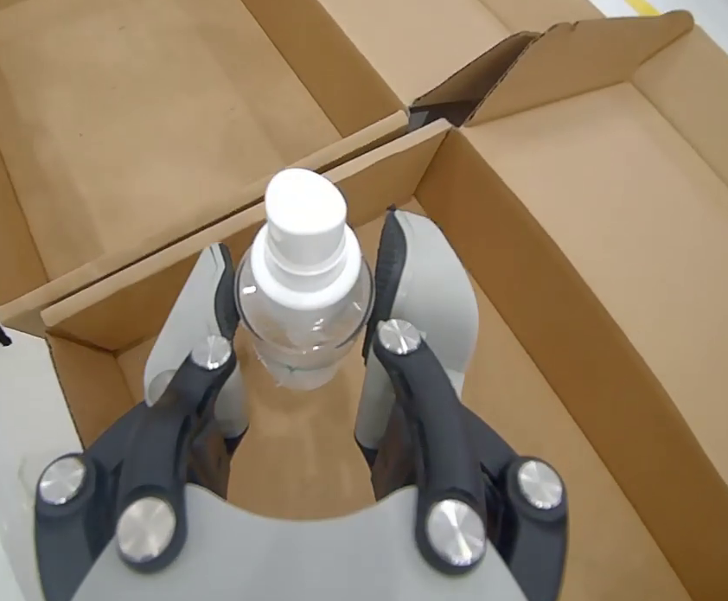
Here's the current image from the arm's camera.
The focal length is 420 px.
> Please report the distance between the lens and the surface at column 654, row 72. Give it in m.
approx. 0.298m
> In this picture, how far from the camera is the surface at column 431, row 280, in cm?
approx. 10.7cm
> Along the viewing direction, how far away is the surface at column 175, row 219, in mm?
approx. 237mm
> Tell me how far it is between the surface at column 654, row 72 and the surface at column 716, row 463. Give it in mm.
approx. 271mm
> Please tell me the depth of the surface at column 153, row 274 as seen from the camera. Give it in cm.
approx. 16.8cm
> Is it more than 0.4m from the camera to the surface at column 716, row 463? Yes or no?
no
